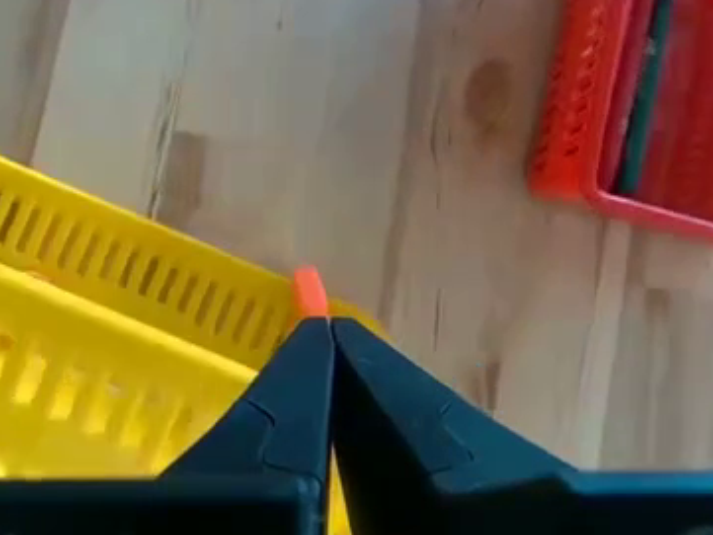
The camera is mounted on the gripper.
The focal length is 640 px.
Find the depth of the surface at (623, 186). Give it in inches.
10.0
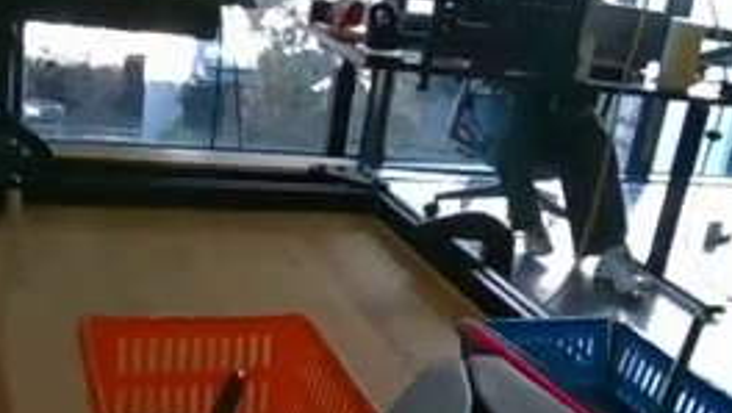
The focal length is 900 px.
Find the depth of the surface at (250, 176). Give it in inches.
32.8
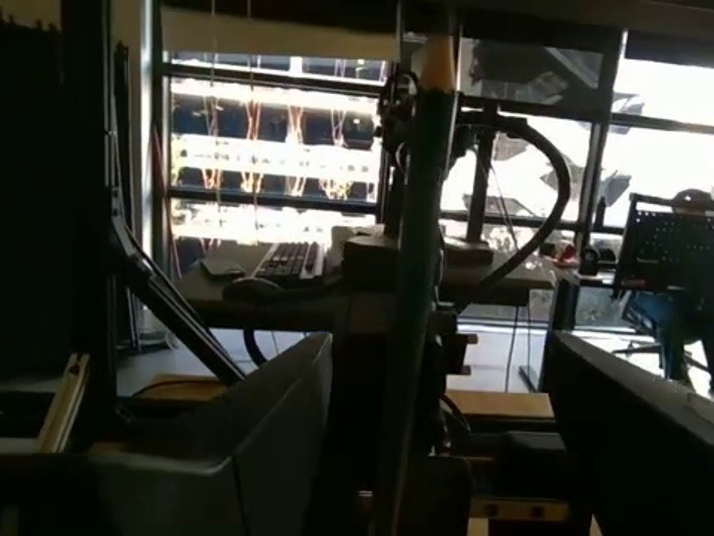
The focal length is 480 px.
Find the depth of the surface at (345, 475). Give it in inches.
8.1
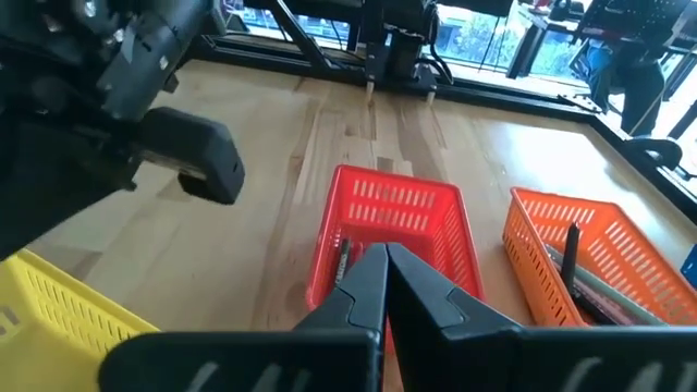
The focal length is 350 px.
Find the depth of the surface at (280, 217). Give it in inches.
13.0
